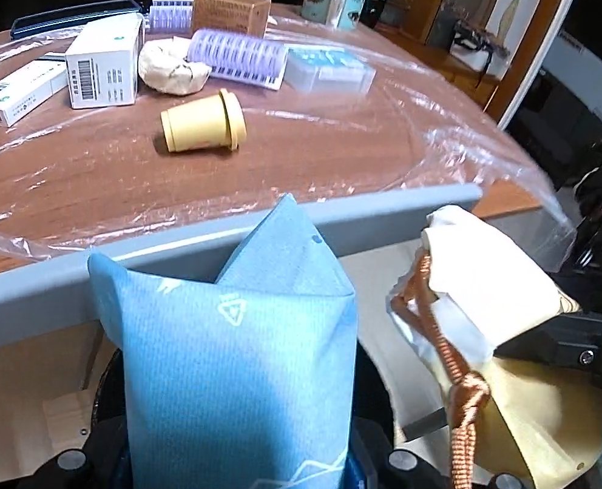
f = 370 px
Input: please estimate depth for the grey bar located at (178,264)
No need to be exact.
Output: Approximately 14 cm
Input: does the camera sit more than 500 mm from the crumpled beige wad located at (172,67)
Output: No
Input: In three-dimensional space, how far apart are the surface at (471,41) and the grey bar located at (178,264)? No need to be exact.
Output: Approximately 232 cm
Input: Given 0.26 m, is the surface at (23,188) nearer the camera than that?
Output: Yes
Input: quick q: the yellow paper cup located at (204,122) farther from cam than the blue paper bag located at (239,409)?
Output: Yes
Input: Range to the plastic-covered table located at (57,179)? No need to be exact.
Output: Approximately 17 cm
